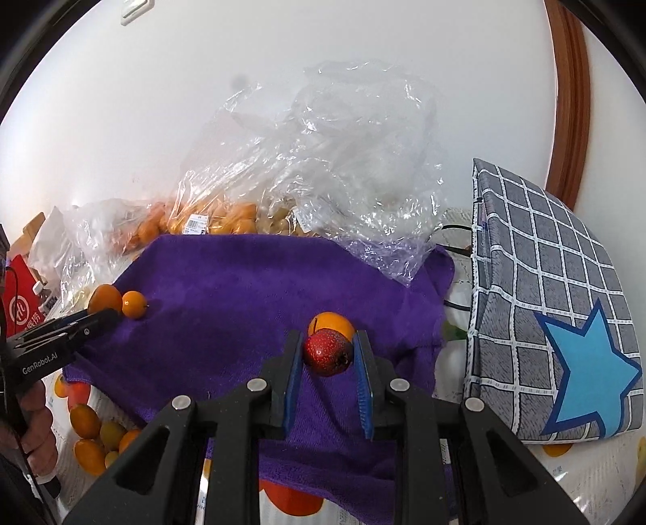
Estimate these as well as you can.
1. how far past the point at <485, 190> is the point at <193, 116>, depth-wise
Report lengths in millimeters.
87
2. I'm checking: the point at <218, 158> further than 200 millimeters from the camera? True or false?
True.
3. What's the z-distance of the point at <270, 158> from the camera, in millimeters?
310
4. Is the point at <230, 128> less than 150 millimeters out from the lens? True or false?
False.
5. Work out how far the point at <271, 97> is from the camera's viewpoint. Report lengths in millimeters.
306
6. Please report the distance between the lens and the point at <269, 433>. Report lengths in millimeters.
64
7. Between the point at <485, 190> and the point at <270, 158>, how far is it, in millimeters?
279
